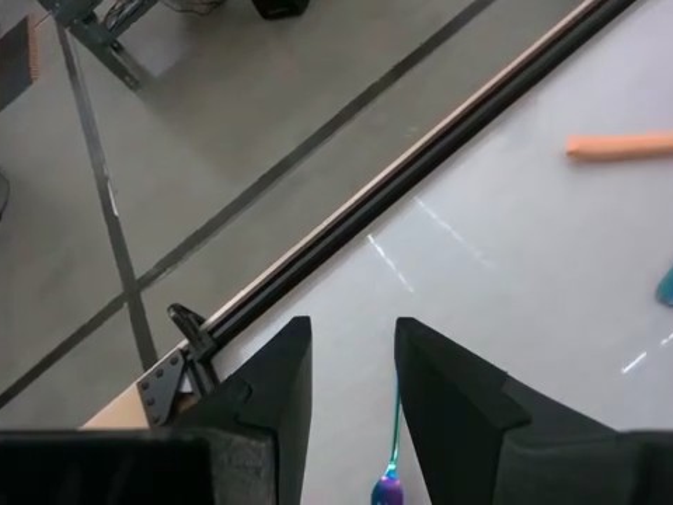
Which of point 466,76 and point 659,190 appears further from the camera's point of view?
point 466,76

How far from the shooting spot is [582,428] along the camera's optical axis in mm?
58

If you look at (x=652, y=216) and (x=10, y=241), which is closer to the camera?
(x=652, y=216)

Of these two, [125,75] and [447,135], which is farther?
[125,75]

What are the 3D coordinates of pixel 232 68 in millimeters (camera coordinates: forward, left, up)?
(2324, 542, 952)

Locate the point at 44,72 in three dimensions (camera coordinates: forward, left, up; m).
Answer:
(3.403, 2.274, 1.402)

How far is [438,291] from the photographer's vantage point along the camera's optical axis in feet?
1.311

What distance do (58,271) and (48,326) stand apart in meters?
0.296

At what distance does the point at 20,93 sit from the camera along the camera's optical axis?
3.402 meters

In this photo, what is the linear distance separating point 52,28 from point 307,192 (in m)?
3.532

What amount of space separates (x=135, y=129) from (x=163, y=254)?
962mm

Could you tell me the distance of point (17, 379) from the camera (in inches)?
74.56

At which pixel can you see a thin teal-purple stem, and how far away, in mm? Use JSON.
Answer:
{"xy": [394, 452], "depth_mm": 348}

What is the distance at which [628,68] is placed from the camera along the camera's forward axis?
16.73 inches

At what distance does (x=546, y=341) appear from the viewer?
0.346 meters

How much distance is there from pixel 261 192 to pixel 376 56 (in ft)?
2.466

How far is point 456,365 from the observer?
0.079m

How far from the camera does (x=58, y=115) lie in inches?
115.76

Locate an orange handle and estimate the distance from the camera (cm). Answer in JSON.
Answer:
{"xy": [647, 143], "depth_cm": 37.8}
